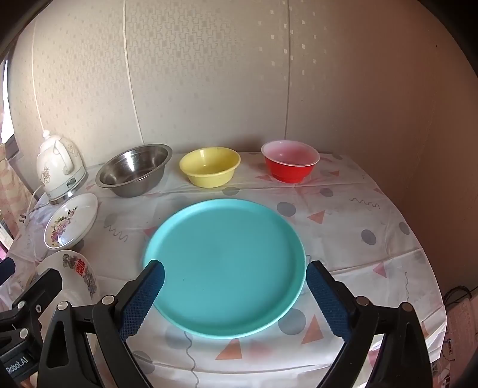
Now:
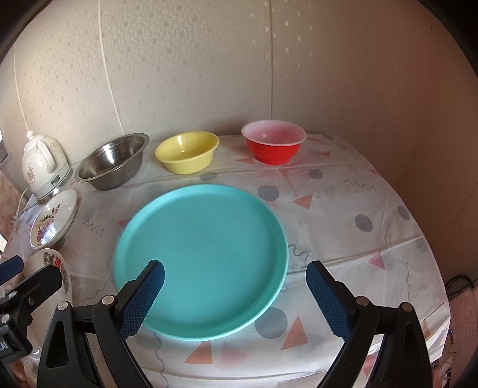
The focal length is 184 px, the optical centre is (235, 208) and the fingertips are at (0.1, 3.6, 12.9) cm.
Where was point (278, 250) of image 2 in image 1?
[297, 260]
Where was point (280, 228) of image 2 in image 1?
[298, 241]
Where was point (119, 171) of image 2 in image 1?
[143, 180]
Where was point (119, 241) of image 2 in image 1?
[147, 248]
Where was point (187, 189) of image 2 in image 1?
[211, 202]
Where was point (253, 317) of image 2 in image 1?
[276, 317]
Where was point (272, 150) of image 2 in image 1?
[289, 170]
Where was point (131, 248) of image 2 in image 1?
[159, 255]
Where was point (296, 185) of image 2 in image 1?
[310, 203]
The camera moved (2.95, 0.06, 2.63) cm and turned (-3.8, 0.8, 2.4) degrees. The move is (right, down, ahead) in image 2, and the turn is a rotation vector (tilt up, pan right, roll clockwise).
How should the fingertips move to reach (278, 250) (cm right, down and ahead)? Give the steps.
In image 1: (297, 260)
Lens distortion: too large to triangulate
Depth by eye ≈ 19.3 cm
Right of the camera ≈ 4.7 cm
Down from the camera ≈ 4.6 cm
Offset = (right, down, depth) - fingertips = (4.7, 4.6, 19.3) - (0.1, 3.6, 12.9) = (4.6, 1.0, 6.4) cm
Between the fingers? no
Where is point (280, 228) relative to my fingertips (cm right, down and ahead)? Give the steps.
In image 1: (298, 241)
Lens distortion: too large to triangulate
Depth by eye ≈ 20.7 cm
Right of the camera = (x - centre x) · depth / focal length = (280 - 235) · 20.7 / 184 = 5.1 cm
Down from the camera = (y - centre y) · depth / focal length = (228 - 208) · 20.7 / 184 = 2.2 cm
Offset = (right, down, depth) - fingertips = (5.1, 2.2, 20.7) - (0.1, 3.6, 12.9) = (5.0, -1.4, 7.8) cm
Between the fingers? no
